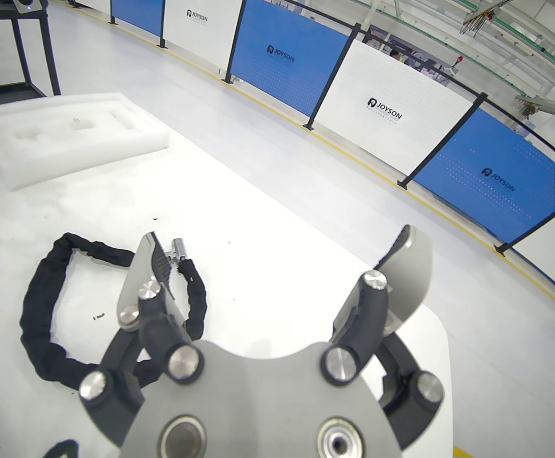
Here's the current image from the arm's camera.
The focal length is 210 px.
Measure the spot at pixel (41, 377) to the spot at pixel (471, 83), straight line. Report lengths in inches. 207.7 in.
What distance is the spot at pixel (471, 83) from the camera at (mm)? 3103 mm.
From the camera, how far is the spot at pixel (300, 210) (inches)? 62.7 in.
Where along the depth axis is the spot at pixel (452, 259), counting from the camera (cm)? 184.6 cm.
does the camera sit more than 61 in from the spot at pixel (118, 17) Yes.
